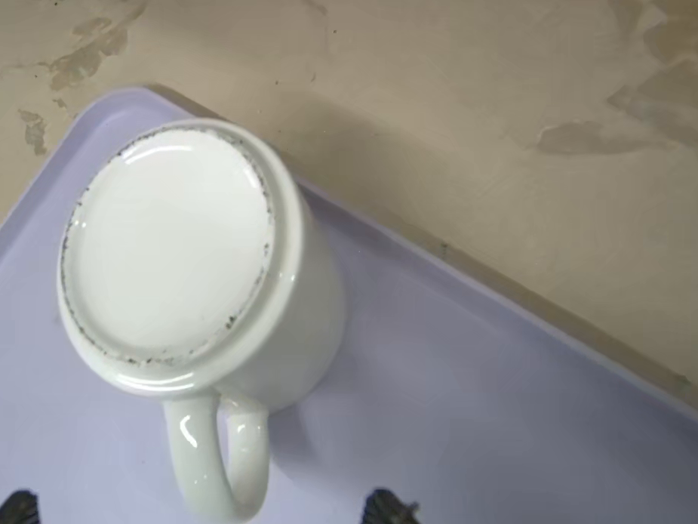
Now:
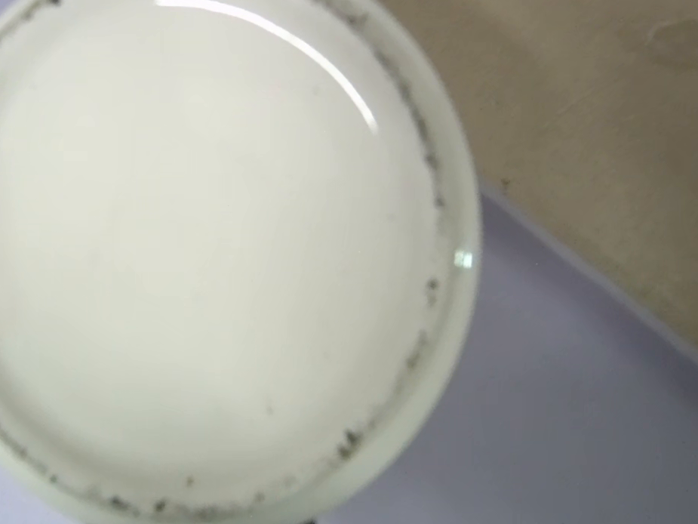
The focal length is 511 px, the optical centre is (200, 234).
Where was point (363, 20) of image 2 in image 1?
[240, 142]
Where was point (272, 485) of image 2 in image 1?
[198, 349]
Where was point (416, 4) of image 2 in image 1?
[370, 141]
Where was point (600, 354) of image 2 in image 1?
[532, 365]
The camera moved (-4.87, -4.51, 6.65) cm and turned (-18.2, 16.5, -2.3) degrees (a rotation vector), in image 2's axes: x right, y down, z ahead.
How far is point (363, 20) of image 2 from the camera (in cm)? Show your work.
Match in image 1: (240, 142)
Lens distortion: small, but non-square pixels can throw off triangulation
Estimated depth ≈ 6.5 cm
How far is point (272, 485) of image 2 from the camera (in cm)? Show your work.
Match in image 1: (198, 349)
Lens distortion: small, but non-square pixels can throw off triangulation
Estimated depth ≈ 6.4 cm
